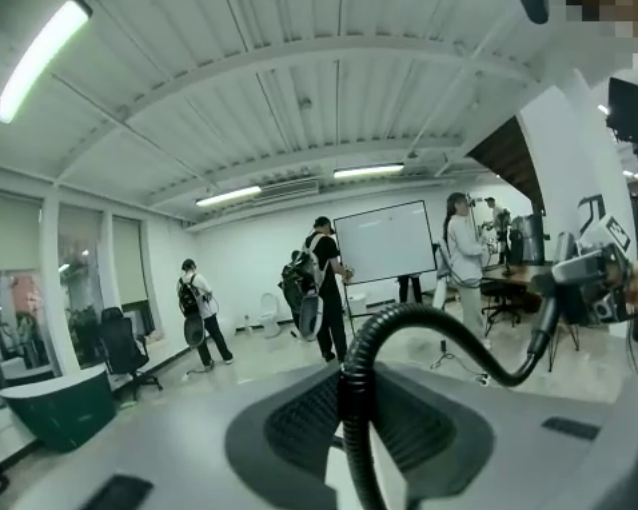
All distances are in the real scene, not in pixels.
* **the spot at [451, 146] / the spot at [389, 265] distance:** 221 cm
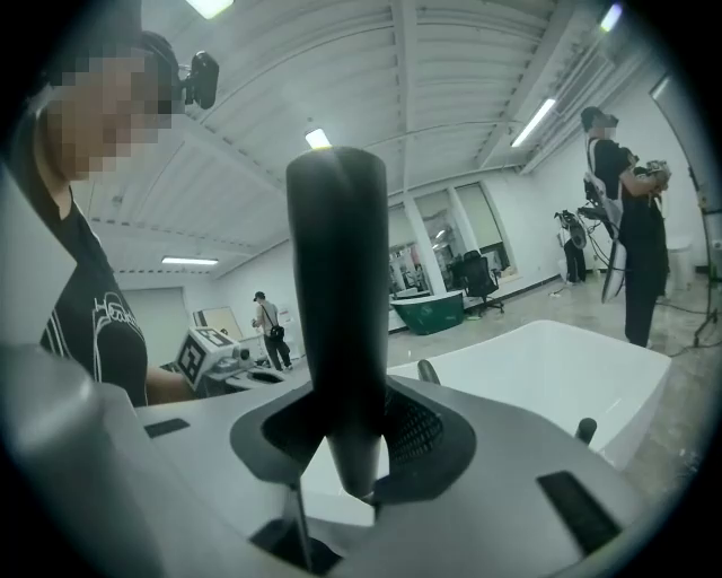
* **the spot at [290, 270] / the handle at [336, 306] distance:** 380 cm
